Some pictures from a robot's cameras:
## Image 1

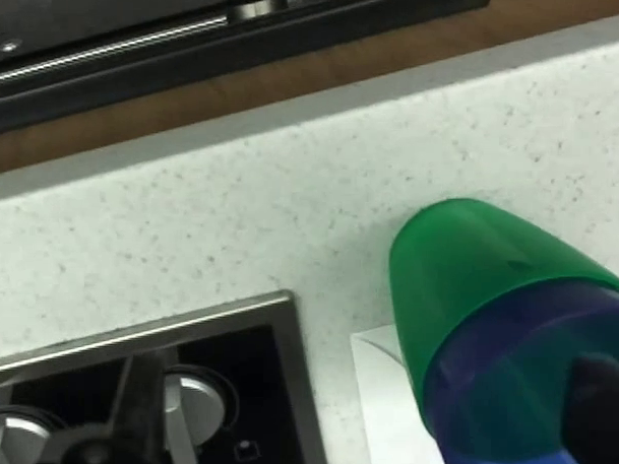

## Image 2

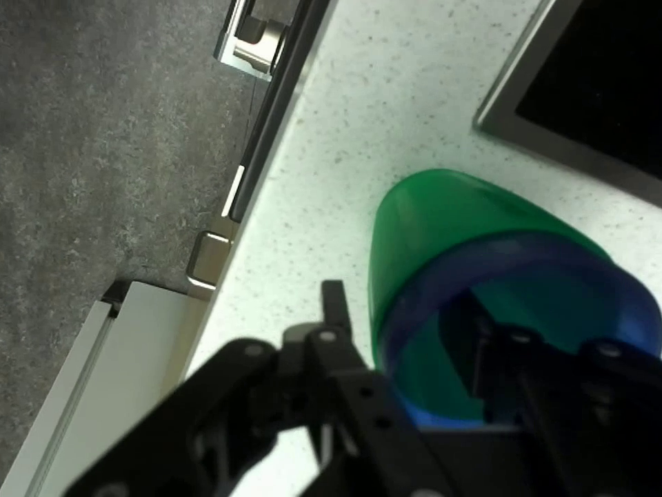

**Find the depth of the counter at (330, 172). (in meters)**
approx. 0.218 meters

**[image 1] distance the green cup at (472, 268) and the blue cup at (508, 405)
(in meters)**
approx. 0.044 meters

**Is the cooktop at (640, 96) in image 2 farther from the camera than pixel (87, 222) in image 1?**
no

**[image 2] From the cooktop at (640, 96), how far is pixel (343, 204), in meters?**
approx. 0.124 meters

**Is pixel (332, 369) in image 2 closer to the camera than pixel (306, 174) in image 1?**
yes

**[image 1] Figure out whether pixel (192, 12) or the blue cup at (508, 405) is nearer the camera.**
the blue cup at (508, 405)

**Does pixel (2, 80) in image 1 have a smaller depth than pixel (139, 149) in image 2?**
yes

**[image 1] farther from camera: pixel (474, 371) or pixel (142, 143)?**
pixel (142, 143)

